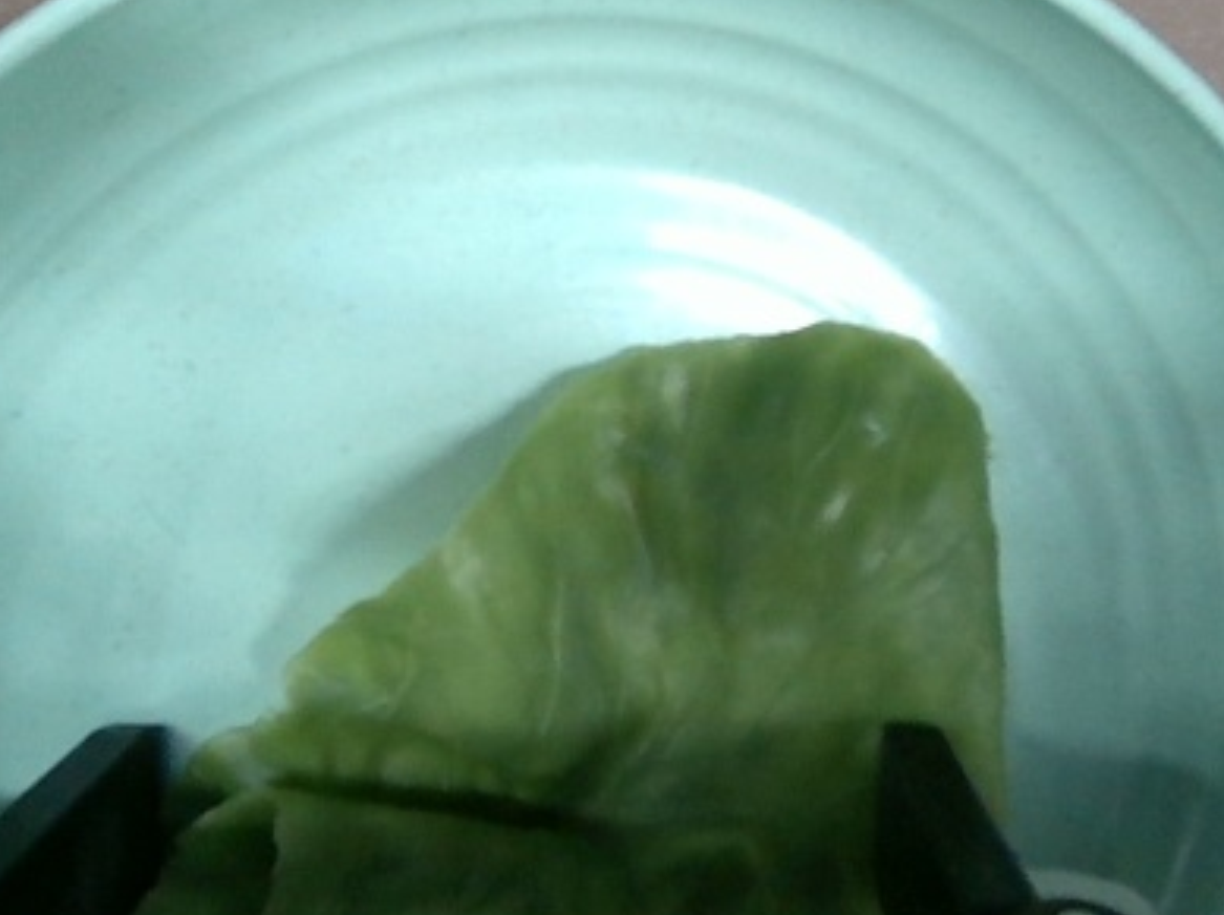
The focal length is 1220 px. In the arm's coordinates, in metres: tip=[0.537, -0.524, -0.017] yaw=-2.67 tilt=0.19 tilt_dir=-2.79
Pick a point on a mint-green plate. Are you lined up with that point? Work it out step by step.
Mint-green plate: pixel (209, 309)
Spot straight below the gripper: (521, 782)
Offset right in the picture: about -0.034 m
Offset up in the picture: about 0.067 m
Picture right, in the arm's axes = (cos(yaw), sin(yaw)) = (cos(-2.67), sin(-2.67)) = (-0.891, -0.454)
Picture up, in the arm's axes = (-sin(yaw), cos(yaw)) = (0.454, -0.891)
Move = offset right * picture right + offset up * picture up = -0.034 * (-0.891, -0.454) + 0.067 * (0.454, -0.891) = (0.061, -0.044) m
Goal = tip + move = (0.537, -0.524) + (0.061, -0.044) = (0.598, -0.568) m
Length of the move = sqrt(0.061^2 + (-0.044)^2) = 0.075 m
Lined up (within 0.02 m)? 0.075 >= 0.02, so no
